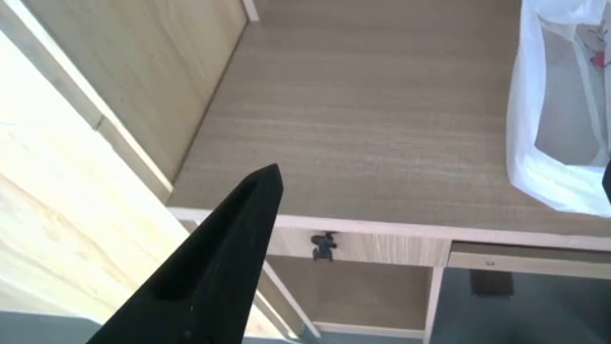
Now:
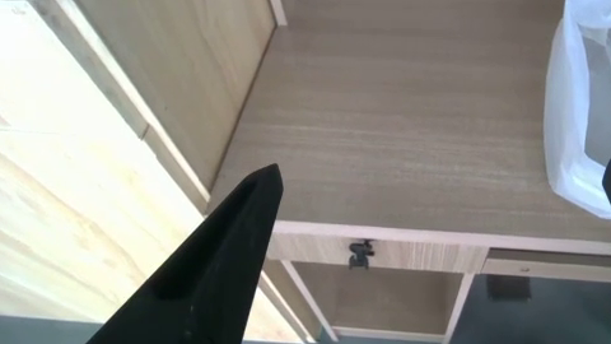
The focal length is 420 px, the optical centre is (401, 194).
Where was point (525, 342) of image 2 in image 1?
[506, 338]
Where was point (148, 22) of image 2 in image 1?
[100, 14]
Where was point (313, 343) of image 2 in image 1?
[295, 338]
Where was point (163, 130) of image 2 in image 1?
[119, 122]
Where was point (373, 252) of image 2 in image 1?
[336, 245]
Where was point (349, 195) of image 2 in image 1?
[310, 187]
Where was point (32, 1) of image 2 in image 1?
out of view
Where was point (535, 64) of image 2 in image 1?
[503, 59]
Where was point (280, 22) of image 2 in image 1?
[252, 17]
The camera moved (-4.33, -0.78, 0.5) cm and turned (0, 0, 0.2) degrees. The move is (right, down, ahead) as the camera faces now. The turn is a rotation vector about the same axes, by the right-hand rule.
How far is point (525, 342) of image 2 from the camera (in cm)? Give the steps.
In image 1: (506, 338)
Lens distortion: small
Corrected for the turn = (506, 338) rotated by (0, 0, -0.2) degrees = (507, 338)
Parallax in x = 507 - 525 = -18 px
Pixels from centre = 507 - 401 = 106 px
Depth = (focal length × move right - pixels from centre × move ahead) / parallax = (420 × (-4.33) - 106 × 0.5) / (-18) = (-1818.6 - 53) / (-18) = -1871.6 / (-18) = 104.0 cm
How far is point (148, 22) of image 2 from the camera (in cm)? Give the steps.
In image 1: (100, 14)
Lens distortion: small
Corrected for the turn = (100, 14) rotated by (0, 0, -0.2) degrees = (99, 15)
Parallax in x = 99 - 148 = -49 px
Pixels from centre = 99 - 401 = -302 px
Depth = (focal length × move right - pixels from centre × move ahead) / parallax = (420 × (-4.33) - (-302) × 0.5) / (-49) = (-1818.6 - (-151)) / (-49) = -1667.6 / (-49) = 34.0 cm
